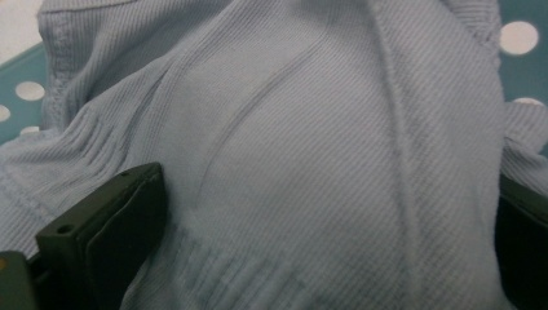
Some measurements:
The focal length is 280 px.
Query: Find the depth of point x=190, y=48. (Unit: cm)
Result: It's about 8.0 centimeters away.
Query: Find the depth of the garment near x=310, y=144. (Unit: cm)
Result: It's about 6.3 centimeters away.
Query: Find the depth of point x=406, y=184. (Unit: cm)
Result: It's about 5.7 centimeters away.
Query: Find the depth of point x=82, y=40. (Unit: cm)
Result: It's about 8.4 centimeters away.
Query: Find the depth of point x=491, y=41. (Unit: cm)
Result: It's about 6.1 centimeters away.
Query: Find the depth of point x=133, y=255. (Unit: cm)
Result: It's about 7.3 centimeters away.
